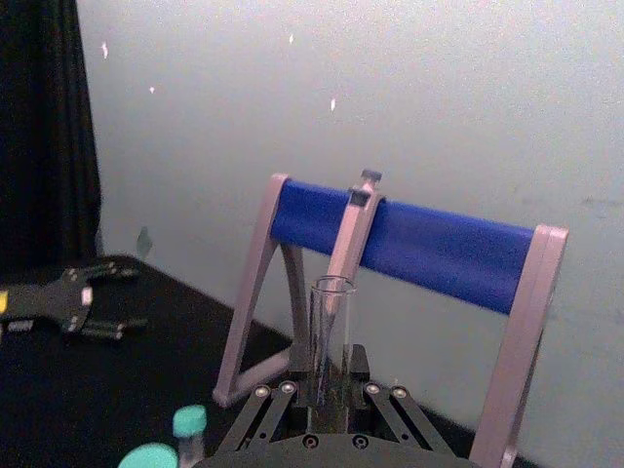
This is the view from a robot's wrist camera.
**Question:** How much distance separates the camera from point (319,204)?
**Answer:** 41 centimetres

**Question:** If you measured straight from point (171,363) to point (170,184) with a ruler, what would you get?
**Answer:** 38 centimetres

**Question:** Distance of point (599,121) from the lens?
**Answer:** 34 centimetres

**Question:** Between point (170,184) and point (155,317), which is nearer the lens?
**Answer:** point (155,317)

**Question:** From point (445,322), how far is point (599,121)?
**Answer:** 26 centimetres

